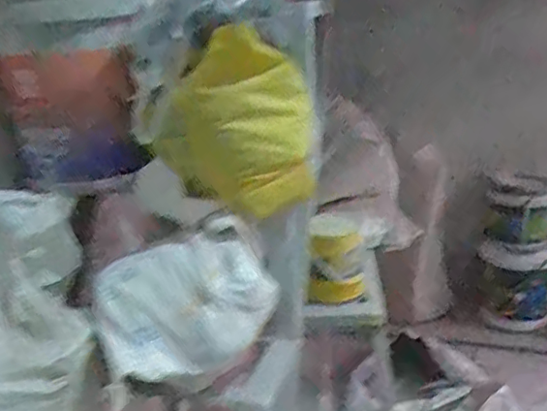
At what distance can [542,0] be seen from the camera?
167.5cm

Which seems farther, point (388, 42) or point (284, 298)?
point (388, 42)

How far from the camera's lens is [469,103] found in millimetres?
1775

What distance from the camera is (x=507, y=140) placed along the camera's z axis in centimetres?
182.7

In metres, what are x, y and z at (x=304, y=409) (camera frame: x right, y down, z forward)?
(0.060, 0.392, 1.115)

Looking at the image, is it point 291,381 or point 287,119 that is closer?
point 287,119

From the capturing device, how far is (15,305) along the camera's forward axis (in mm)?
831

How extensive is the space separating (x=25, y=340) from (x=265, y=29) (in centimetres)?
56.0

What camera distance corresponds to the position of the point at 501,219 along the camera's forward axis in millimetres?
1741

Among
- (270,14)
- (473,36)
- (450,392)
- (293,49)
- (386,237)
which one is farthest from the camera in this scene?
(473,36)

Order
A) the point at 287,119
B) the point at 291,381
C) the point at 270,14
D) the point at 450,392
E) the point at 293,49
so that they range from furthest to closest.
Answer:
the point at 450,392
the point at 291,381
the point at 293,49
the point at 270,14
the point at 287,119

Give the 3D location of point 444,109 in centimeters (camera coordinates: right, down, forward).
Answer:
(52.3, -29.4, 177.0)

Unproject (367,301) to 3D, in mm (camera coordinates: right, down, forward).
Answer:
(181, 185, 1116)

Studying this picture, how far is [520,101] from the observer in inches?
70.06

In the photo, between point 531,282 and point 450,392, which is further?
point 531,282

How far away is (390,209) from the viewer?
4.513ft

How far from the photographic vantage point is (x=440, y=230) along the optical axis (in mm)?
1798

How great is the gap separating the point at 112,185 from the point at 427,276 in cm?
123.0

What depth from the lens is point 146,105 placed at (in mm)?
777

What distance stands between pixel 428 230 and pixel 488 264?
0.676ft

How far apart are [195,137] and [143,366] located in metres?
0.314

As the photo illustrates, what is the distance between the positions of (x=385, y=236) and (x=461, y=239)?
0.586m

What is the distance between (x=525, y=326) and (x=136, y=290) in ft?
4.471
